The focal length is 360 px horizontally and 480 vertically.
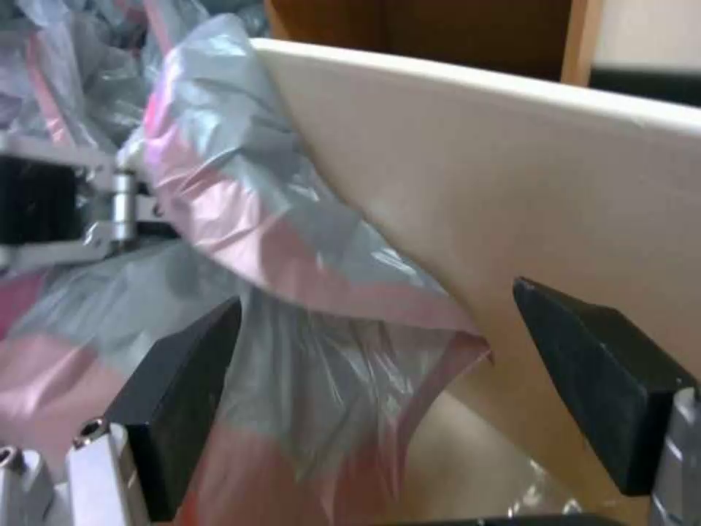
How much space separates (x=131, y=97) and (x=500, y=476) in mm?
822

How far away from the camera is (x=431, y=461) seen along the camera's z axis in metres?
0.402

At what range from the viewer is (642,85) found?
66.6cm

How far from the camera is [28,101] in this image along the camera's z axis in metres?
0.623

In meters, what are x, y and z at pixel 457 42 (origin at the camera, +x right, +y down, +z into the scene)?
(0.212, -0.333, 0.714)

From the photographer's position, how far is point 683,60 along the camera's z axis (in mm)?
614

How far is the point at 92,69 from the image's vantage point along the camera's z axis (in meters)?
0.664

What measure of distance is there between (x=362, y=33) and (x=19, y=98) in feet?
2.044

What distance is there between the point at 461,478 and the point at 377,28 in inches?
25.79

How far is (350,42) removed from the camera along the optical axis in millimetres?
669

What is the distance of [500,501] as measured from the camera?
36.8 centimetres

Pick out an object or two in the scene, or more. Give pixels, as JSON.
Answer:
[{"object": "garbage bag", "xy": [307, 292]}]

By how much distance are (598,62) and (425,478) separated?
2.174ft

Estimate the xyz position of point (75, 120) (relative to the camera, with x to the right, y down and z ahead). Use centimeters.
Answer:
(-46.1, -17.9, 58.9)

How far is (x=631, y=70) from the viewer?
66.6 cm
